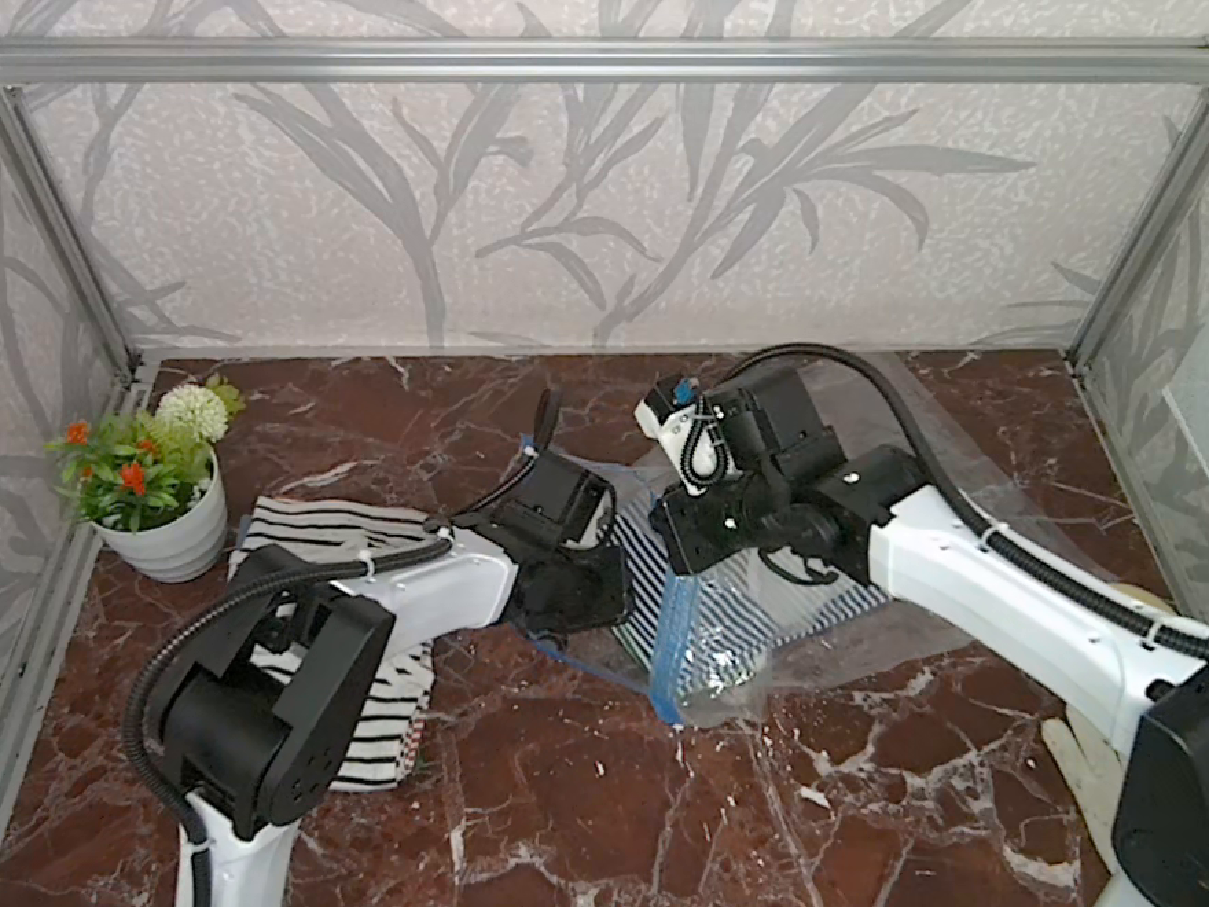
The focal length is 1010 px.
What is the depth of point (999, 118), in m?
1.04
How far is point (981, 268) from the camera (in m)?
1.19
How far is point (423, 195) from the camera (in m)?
1.11
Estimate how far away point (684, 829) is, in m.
0.88
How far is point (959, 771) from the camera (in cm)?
90.7
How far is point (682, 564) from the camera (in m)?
0.77
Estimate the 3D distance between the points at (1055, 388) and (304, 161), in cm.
90.6
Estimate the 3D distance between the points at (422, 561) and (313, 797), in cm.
16.1
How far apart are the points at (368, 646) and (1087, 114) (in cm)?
92.6
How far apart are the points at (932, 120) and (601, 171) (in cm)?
34.5
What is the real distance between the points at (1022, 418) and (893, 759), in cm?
47.7
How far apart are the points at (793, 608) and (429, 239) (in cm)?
56.8
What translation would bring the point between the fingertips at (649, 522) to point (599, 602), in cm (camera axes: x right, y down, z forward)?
-4.2, 7.1, 1.6
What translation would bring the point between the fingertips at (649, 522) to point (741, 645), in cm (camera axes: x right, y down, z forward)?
9.5, 12.3, 8.9
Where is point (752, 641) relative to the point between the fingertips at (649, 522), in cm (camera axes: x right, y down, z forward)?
10.6, 12.0, 9.1
